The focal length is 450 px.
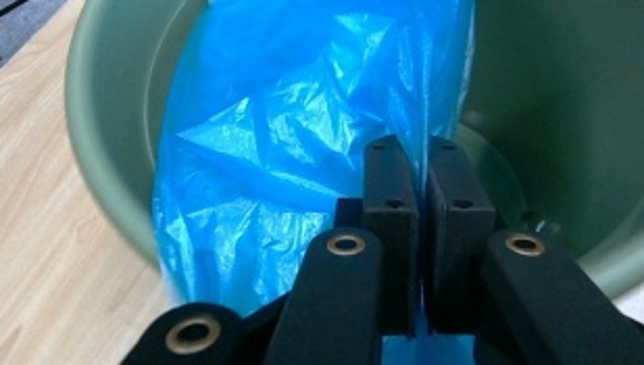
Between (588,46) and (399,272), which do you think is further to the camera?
(588,46)

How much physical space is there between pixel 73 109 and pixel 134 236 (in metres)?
0.063

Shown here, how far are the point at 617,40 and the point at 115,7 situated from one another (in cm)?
19.7

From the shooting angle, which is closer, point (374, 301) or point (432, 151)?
point (374, 301)

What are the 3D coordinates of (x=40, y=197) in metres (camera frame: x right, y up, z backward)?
(-0.221, -0.011, -0.381)

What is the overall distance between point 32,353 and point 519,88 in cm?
35.5

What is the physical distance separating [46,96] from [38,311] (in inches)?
7.76

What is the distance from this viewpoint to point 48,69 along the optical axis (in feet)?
1.460

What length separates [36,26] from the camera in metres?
1.421

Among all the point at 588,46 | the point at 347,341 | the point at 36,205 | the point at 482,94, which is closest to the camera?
the point at 347,341

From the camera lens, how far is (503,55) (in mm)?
240

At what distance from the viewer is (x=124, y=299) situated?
0.331 metres

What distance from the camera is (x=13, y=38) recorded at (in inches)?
56.03

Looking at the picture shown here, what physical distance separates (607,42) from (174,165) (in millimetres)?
174

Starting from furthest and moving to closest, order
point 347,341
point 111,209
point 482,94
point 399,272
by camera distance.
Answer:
1. point 482,94
2. point 111,209
3. point 399,272
4. point 347,341

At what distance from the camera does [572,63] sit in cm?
19.8

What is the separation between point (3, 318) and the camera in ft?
1.121

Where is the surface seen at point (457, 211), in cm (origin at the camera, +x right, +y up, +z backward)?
(2.3, -0.5, -7.6)

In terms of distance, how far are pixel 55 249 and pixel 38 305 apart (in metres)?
0.040

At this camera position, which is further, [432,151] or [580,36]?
[580,36]

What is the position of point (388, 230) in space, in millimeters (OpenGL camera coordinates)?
(12, -8, -79)

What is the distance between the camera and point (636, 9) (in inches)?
6.24

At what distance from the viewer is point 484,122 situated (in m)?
0.278
